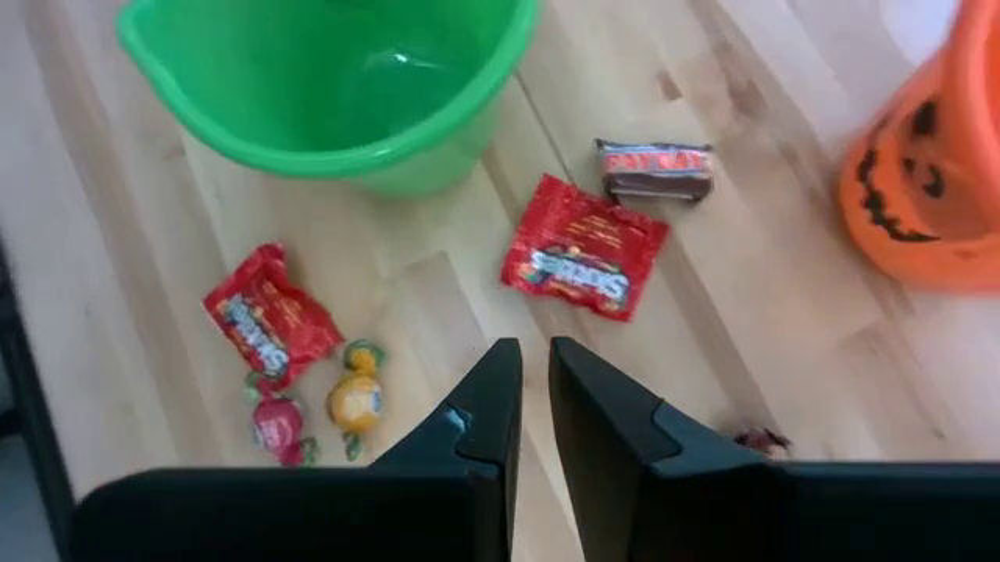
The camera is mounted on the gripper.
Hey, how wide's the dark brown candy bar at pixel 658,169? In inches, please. 1.2
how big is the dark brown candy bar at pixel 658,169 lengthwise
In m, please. 0.061
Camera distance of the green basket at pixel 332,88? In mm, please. 319
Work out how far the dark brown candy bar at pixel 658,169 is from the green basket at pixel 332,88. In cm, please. 20.6
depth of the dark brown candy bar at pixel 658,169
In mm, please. 291
